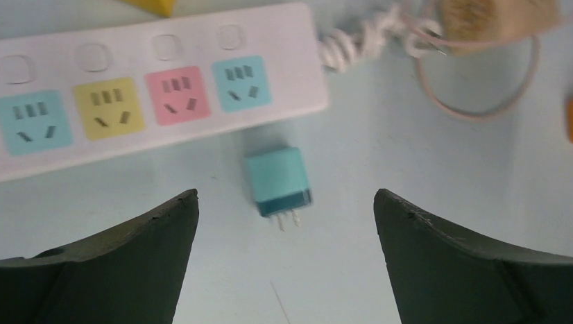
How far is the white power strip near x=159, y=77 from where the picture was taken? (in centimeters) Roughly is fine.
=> About 19 centimeters from the camera.
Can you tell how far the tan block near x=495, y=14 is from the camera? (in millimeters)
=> About 219 millimeters from the camera.
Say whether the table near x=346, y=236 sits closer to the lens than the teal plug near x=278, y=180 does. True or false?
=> false
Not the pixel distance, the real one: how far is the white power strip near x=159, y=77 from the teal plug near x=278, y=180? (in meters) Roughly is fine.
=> Somewhere around 0.10 meters.
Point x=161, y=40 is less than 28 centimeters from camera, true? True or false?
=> true
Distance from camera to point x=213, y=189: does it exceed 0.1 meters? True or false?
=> true
